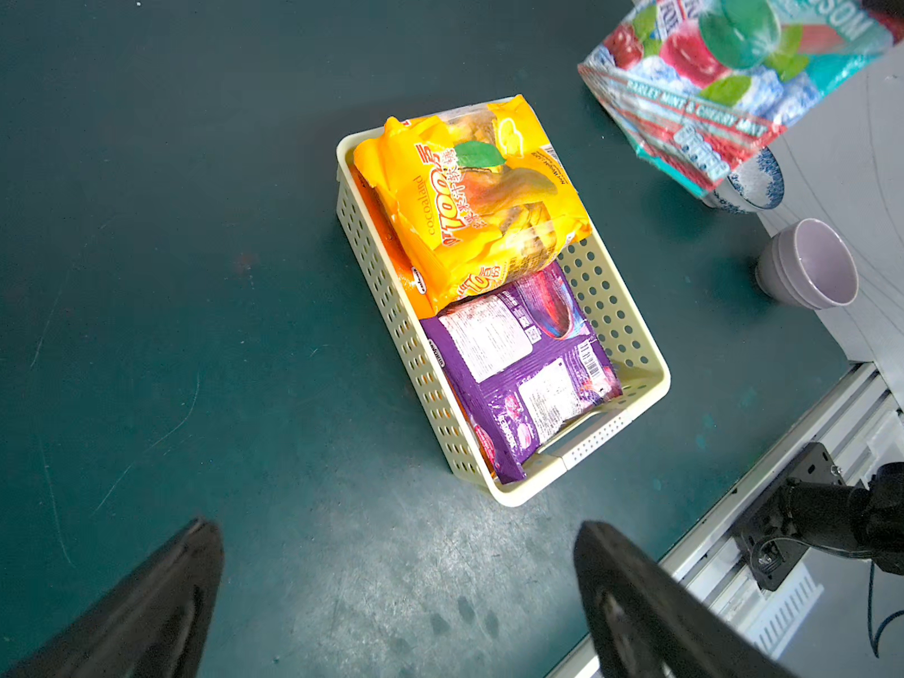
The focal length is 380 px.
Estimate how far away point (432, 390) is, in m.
0.31
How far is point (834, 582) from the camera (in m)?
0.44
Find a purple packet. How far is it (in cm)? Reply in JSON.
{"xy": [520, 351], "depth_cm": 30.6}
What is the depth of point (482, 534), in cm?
34.0
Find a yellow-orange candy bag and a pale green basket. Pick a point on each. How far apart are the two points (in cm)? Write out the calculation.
Yellow-orange candy bag: at (467, 175), depth ≈ 28.7 cm
Pale green basket: at (591, 272), depth ≈ 36.9 cm
Offset in the image plane ≈ 14.7 cm
Depth offset = 36.9 − 28.7 = 8.2 cm
Distance = √(offset in the image plane² + depth offset²) = √(14.7² + 8.2²) = 16.8 cm
